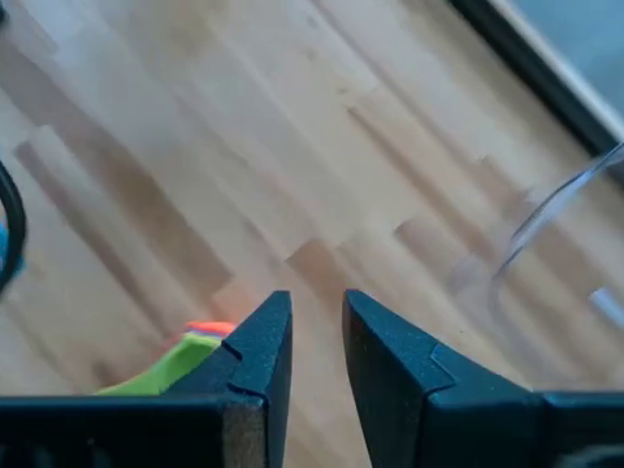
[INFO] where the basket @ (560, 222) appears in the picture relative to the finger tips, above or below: above
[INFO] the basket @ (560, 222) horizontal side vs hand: right
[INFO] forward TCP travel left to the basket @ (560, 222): 0.27 m
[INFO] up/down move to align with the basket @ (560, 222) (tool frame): 0.07 m down
